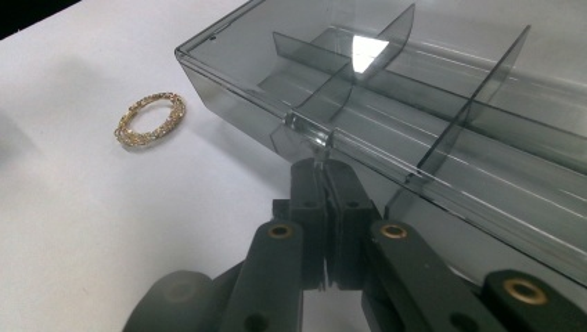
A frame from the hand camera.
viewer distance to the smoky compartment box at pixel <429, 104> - 14.5 cm
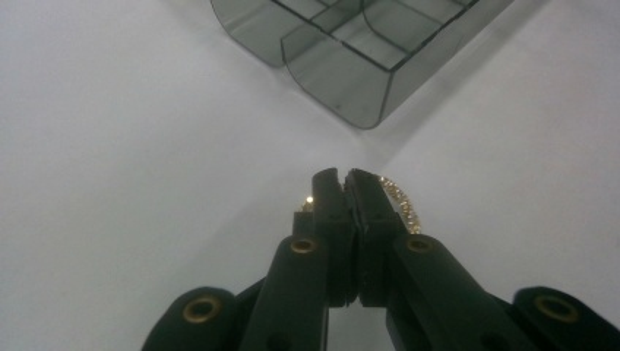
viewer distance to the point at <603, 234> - 13.2 cm
